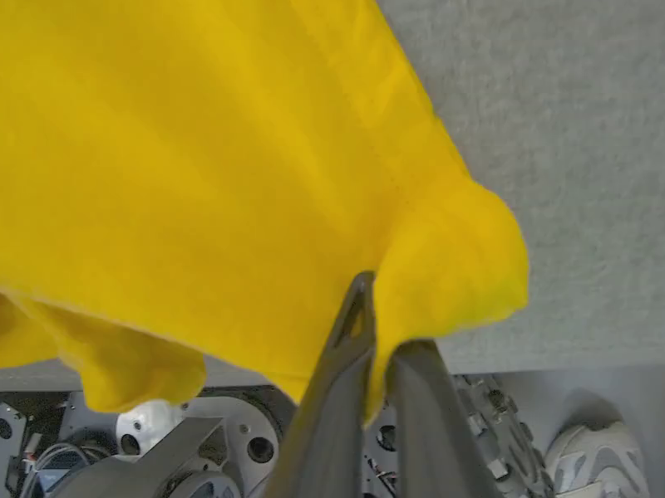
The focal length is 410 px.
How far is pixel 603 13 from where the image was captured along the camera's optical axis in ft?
0.27

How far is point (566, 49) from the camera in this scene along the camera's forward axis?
8.8cm

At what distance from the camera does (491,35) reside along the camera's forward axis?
0.09 meters

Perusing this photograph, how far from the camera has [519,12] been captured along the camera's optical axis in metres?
0.09

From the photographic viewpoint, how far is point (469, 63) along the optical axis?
9.6cm

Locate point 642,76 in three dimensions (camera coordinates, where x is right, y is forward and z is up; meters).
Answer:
(0.073, 0.087, 0.041)

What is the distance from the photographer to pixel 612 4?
8.3 cm

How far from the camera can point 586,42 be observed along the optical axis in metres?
0.09

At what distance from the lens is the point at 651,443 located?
417 millimetres

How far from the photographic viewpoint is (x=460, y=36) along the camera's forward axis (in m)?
0.09

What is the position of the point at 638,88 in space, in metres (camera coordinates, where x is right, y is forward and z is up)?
(0.073, 0.089, 0.039)
